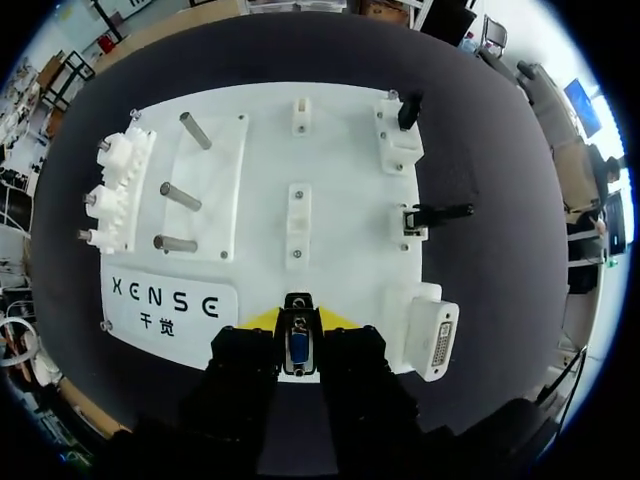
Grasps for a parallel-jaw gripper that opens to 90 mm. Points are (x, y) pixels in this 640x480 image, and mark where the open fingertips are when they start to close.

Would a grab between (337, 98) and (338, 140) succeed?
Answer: No

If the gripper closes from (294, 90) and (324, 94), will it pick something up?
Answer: No

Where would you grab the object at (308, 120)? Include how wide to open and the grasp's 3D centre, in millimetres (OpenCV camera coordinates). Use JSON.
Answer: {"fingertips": [[281, 114], [325, 118]], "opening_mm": 36, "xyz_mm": [-4, -96, 153]}

